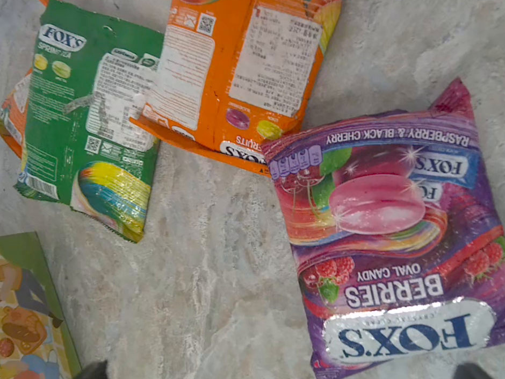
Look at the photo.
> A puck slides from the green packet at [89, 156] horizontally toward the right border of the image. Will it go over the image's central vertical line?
Yes.
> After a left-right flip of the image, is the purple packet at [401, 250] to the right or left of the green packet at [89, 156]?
Left.
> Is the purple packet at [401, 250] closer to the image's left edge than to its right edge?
No.
